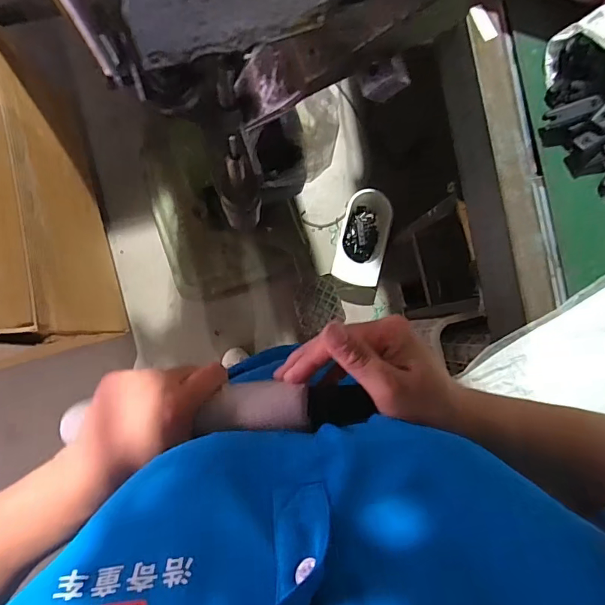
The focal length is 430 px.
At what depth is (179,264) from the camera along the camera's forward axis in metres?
1.314

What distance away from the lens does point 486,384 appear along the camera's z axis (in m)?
0.603

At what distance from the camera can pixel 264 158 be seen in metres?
0.591

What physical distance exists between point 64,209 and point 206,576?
970 mm

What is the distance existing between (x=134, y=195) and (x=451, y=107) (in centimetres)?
111.2

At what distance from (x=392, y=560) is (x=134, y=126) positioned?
57.06 inches

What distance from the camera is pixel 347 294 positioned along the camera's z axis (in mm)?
1459

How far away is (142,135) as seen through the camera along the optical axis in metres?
1.335

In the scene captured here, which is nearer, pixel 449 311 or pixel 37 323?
pixel 37 323

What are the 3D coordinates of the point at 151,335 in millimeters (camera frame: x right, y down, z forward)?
(-487, 108, 1374)

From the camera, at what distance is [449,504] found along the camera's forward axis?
210 millimetres

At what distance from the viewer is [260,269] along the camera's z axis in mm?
1349

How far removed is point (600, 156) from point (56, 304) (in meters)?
0.953

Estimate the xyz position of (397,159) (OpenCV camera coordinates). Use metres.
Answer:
(0.371, -0.559, 1.666)

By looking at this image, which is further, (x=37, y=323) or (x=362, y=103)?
(x=362, y=103)

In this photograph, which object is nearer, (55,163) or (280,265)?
(55,163)

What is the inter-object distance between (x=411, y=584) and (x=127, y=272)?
4.482ft

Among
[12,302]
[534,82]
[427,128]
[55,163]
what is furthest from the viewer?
[427,128]

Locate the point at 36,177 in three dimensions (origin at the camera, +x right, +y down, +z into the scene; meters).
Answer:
(-0.535, -0.251, 0.857)

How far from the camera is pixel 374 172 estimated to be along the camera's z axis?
174.9 cm

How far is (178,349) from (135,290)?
0.237 meters

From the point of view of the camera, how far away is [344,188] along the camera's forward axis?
1.506 meters

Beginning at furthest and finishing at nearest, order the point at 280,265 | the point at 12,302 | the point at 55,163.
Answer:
1. the point at 280,265
2. the point at 55,163
3. the point at 12,302
